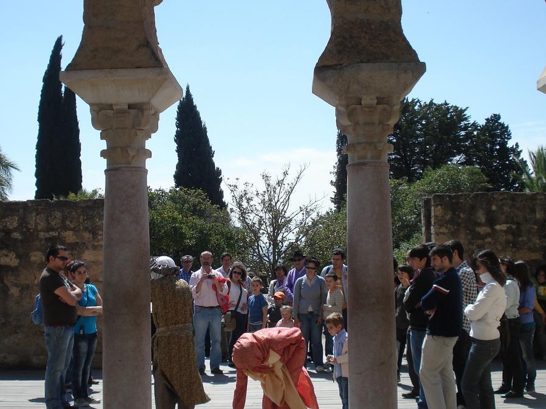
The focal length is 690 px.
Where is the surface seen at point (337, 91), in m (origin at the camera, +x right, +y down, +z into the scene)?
(0.43, -0.77, 4.71)

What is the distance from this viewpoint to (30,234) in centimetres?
921

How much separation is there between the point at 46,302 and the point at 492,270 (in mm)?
4021

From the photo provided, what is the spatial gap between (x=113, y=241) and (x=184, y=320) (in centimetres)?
113

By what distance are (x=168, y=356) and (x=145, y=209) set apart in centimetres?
133

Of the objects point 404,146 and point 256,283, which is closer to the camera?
point 256,283

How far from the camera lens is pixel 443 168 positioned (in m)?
31.5

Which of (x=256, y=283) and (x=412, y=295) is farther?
(x=256, y=283)

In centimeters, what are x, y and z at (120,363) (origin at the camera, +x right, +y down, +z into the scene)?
(-104, 109, 473)

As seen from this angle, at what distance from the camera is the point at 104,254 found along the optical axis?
15.7 ft

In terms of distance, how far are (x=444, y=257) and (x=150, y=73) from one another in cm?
275

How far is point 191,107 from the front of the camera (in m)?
39.3

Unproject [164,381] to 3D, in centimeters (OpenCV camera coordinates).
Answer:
(-86, 140, 549)

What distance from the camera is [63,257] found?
21.2 ft

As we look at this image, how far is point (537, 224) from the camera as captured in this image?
30.8 feet

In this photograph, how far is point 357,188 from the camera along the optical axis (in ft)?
15.5

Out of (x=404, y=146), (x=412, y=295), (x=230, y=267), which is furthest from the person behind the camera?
(x=404, y=146)

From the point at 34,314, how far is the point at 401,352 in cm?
406

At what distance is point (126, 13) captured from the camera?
15.7 feet

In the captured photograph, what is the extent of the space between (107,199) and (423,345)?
281cm

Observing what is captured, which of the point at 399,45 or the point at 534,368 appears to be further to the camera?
the point at 534,368

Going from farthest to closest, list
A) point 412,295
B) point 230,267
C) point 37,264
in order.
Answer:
point 230,267 → point 37,264 → point 412,295

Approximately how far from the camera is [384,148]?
15.6 ft
